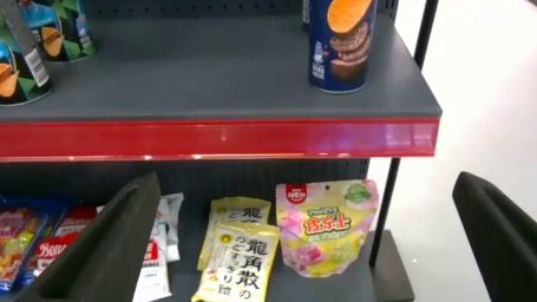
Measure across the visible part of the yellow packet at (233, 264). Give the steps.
Real size: about 11.8 cm
Edges: (210, 259), (269, 272)
Size in the image = sqrt((269 - 210)^2 + (272 - 259)^2) = 60 px
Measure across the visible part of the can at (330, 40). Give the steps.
Real size: about 6.2 cm
Edges: (309, 40), (371, 40)
Size in the image = 371 - 309 = 62 px
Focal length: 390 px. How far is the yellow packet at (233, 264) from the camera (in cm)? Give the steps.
Depth = focal length * real size / size in the image = 390 * 11.8 / 60 = 76.7 cm
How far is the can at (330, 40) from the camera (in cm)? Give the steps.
Depth = focal length * real size / size in the image = 390 * 6.2 / 62 = 39.0 cm
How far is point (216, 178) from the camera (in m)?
0.863
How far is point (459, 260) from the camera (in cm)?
142.3
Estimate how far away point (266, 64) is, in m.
0.480
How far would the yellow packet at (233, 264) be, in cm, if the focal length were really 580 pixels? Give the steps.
Depth = focal length * real size / size in the image = 580 * 11.8 / 60 = 114.1 cm
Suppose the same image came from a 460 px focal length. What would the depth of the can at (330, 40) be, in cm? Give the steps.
Depth = focal length * real size / size in the image = 460 * 6.2 / 62 = 46.0 cm
